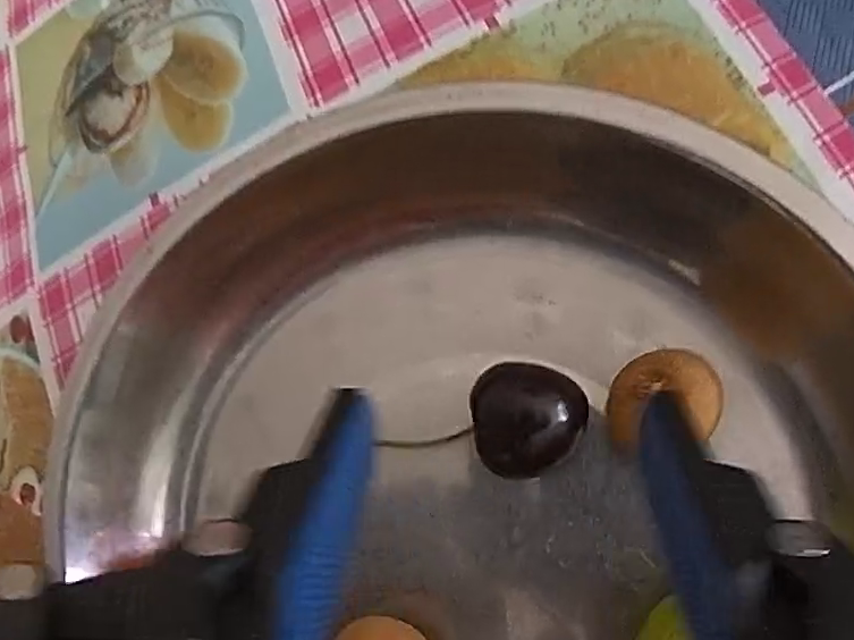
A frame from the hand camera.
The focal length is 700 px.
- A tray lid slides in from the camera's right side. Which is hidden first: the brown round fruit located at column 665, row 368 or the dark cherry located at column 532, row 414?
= the brown round fruit
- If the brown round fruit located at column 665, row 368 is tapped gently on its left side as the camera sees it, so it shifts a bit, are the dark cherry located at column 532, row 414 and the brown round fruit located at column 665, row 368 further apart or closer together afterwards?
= further apart
